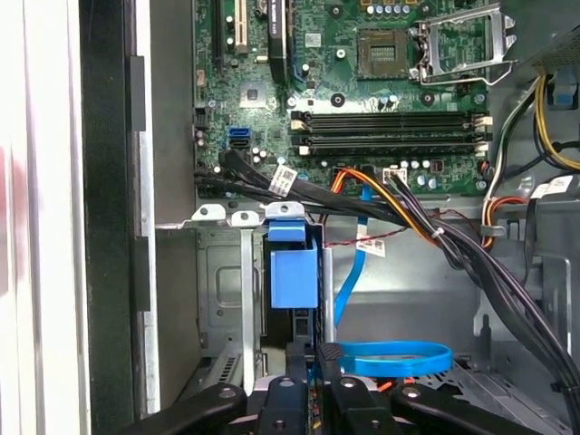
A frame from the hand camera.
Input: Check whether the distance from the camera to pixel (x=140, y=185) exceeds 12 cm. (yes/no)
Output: yes
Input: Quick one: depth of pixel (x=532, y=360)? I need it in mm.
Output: 256 mm
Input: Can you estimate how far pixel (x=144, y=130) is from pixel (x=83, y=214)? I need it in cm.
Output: 4.3 cm
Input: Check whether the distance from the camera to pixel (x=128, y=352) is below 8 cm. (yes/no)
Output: no
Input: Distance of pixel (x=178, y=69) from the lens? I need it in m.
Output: 0.248 m
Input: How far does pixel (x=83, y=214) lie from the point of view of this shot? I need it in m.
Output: 0.145 m
